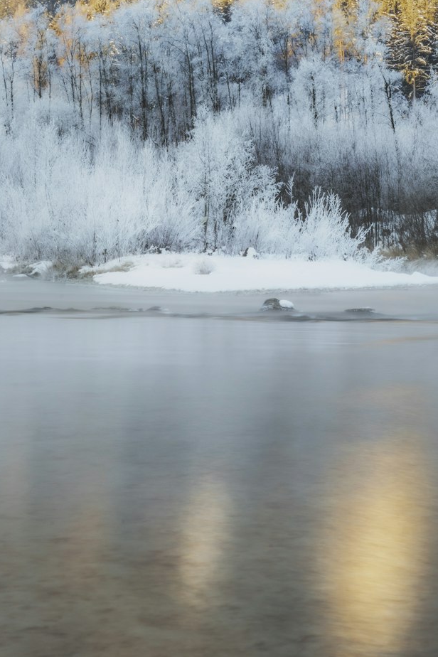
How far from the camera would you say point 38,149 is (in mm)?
47172

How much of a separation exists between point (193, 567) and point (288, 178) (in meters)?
48.0

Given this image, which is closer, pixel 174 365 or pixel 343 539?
pixel 343 539

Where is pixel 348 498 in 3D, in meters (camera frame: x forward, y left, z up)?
(7.53, -0.68, -0.89)

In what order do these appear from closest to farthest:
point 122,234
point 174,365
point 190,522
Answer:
point 190,522, point 174,365, point 122,234

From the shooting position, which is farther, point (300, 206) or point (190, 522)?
point (300, 206)

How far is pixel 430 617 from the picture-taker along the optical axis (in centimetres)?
507

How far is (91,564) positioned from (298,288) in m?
25.6

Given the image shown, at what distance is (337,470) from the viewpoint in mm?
8475

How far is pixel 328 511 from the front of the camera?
716 cm

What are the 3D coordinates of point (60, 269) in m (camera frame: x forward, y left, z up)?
(37.58, 4.20, 1.56)

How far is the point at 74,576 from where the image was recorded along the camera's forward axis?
18.7ft

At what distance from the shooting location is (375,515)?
23.1ft

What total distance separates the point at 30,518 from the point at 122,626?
2.05 m

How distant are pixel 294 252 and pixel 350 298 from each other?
1065 centimetres

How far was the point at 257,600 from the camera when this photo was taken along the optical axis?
210 inches

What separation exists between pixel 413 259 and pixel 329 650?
4188 cm

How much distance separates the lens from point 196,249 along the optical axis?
39.4 metres

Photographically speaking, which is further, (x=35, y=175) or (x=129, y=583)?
(x=35, y=175)

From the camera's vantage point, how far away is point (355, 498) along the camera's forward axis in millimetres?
7543

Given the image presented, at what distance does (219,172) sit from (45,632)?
37394mm

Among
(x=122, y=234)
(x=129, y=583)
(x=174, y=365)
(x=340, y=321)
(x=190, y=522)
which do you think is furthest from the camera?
(x=122, y=234)

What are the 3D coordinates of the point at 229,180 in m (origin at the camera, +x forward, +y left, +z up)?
(41.95, -0.31, 4.39)
